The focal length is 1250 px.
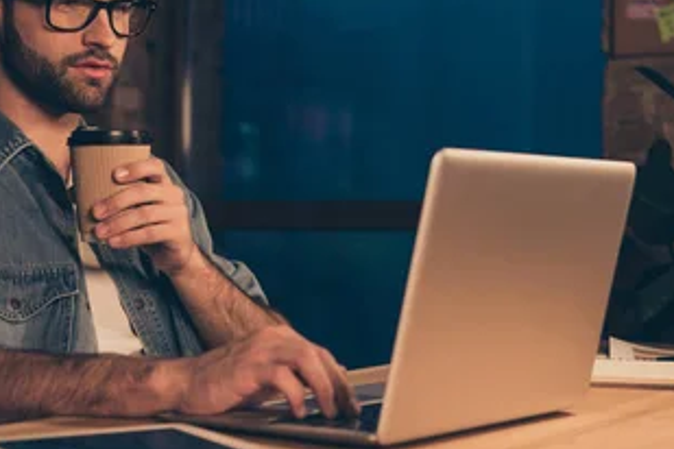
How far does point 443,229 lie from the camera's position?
892mm

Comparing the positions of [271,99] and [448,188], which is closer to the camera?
[448,188]

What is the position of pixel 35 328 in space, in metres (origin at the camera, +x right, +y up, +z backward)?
(-0.36, -0.12, -1.49)

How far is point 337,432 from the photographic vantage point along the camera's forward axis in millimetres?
963

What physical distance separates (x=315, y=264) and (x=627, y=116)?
126 centimetres

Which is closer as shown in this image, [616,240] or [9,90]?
[616,240]

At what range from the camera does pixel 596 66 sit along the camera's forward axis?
348cm

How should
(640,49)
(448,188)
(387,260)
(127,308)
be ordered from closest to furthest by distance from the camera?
1. (448,188)
2. (127,308)
3. (640,49)
4. (387,260)

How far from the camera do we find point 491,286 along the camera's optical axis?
97cm

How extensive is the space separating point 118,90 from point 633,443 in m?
3.10

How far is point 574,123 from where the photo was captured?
3.54m

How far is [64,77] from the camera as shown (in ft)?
5.44

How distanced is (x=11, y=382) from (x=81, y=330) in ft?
1.17

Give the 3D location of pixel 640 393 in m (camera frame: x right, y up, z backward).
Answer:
(0.31, -0.17, -1.30)

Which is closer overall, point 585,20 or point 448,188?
point 448,188

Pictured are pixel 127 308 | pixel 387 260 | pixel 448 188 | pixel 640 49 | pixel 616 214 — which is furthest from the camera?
pixel 387 260

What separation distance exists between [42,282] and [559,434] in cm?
73

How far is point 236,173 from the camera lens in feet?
13.6

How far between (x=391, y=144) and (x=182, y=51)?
2.55 ft

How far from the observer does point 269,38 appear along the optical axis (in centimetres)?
411

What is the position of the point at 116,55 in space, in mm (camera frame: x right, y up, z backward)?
(-298, 229, -1686)

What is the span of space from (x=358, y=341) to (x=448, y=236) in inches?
126

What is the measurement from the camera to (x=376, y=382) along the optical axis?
1327 millimetres
